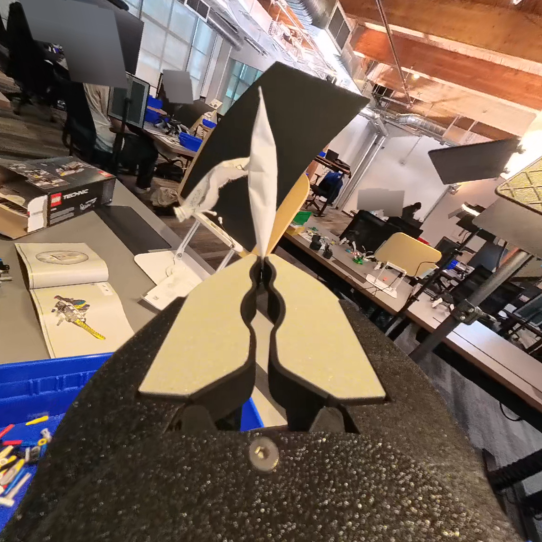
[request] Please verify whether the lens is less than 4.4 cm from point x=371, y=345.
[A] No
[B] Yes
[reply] A
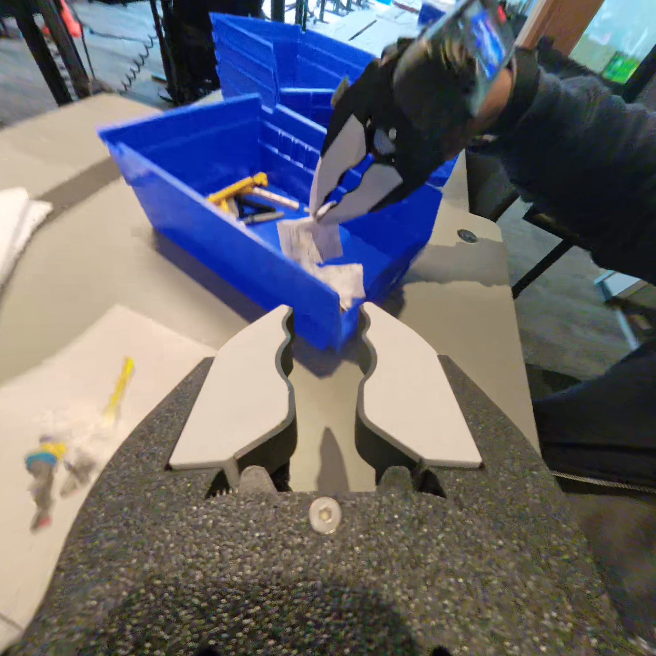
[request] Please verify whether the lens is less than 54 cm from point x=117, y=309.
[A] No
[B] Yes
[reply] B
